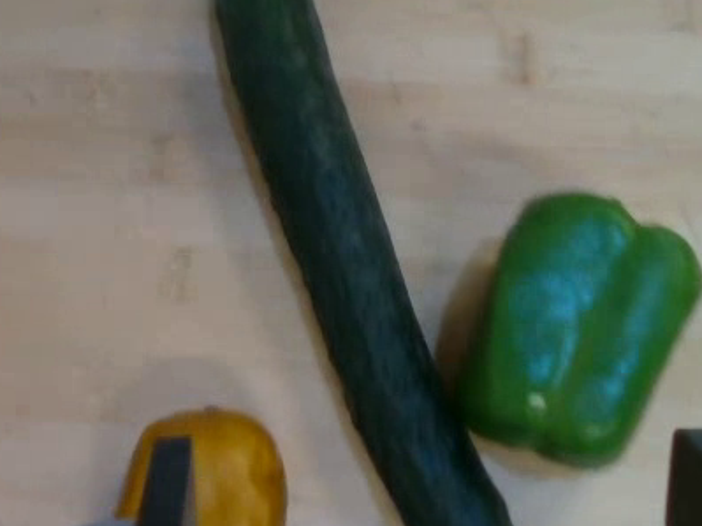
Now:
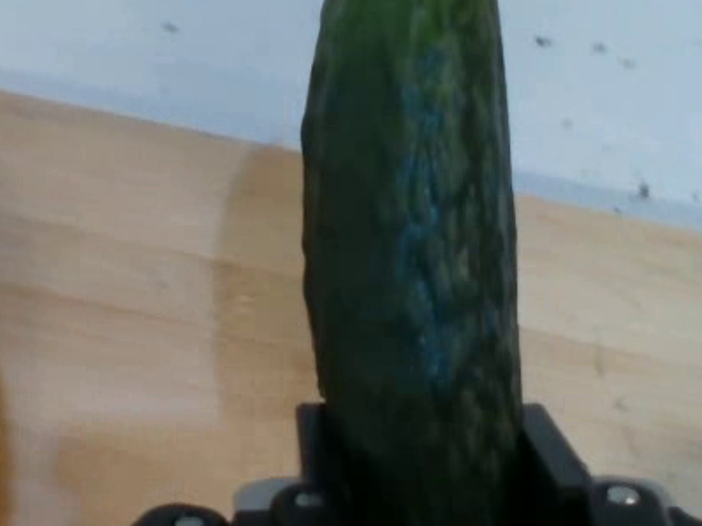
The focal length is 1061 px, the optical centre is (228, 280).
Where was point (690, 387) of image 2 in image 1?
[469, 103]
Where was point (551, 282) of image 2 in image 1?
[350, 41]
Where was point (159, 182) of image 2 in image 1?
[17, 15]
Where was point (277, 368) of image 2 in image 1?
[138, 146]
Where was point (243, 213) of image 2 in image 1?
[92, 29]
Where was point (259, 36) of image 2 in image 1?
out of view
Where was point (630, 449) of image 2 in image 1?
[429, 157]
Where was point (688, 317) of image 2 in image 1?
[460, 50]
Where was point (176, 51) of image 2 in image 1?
out of view
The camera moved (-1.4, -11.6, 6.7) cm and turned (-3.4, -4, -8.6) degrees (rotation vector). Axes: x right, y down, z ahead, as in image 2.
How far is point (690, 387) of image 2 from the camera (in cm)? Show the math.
In image 1: (469, 103)
Lens distortion: small
With the camera's turn undone = (469, 103) rotated by (3.4, 4, 8.6) degrees = (581, 79)
Disparity in y = 79 − 387 = -308 px
Pixels from centre = 79 − 280 = -201 px
Depth = (focal length × move down − pixels from centre × move ahead) / disparity = (1061 × (-11.6) − (-201) × 6.7) / (-308) = (-12307.6 − (-1346.7)) / (-308) = -10960.9 / (-308) = 35.6 cm
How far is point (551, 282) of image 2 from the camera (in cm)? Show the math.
In image 1: (350, 41)
Lens distortion: small
With the camera's turn undone = (350, 41) rotated by (3.4, 4, 8.6) degrees = (468, -2)
Disparity in y = -2 − 282 = -284 px
Pixels from centre = -2 − 280 = -282 px
Depth = (focal length × move down − pixels from centre × move ahead) / disparity = (1061 × (-11.6) − (-282) × 6.7) / (-284) = (-12307.6 − (-1889.4)) / (-284) = -10418.2 / (-284) = 36.7 cm
